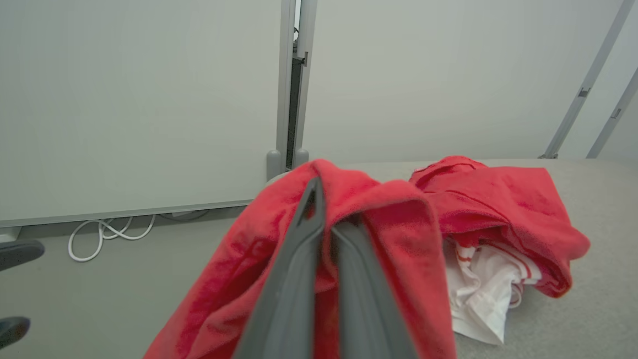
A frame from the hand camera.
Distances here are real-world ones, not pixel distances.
1. how far away is pixel (x=513, y=254) from pixel (x=472, y=261)
Reply in plain English.
Straight-line distance, pixel (x=472, y=261) to pixel (x=513, y=254): 3.2 cm.
2. Which is at a greater distance from the camera, pixel (x=472, y=261) or pixel (x=362, y=114)? Reply in plain English.
In terms of distance to the camera, between pixel (x=472, y=261) and pixel (x=362, y=114) the larger belongs to pixel (x=362, y=114).
3. Compare the depth of pixel (x=42, y=56) and pixel (x=513, y=254). Which is farther? Reply in plain English.
Of the two, pixel (x=42, y=56) and pixel (x=513, y=254), the farther is pixel (x=42, y=56).
4. What is the Euclidean distance between pixel (x=41, y=133) and pixel (x=277, y=39)? Reply in plain English.
The distance from pixel (x=41, y=133) to pixel (x=277, y=39) is 55.1 cm.
5. From where this photo was taken, how far away is pixel (x=277, y=39)? Reply in plain English.
Relative to the camera, pixel (x=277, y=39) sits at a depth of 60.5 cm.
6. How far is it from pixel (x=362, y=114) over to pixel (x=196, y=180)? Reply in plain English.
A straight line from pixel (x=362, y=114) to pixel (x=196, y=180) would be 49.3 cm long.
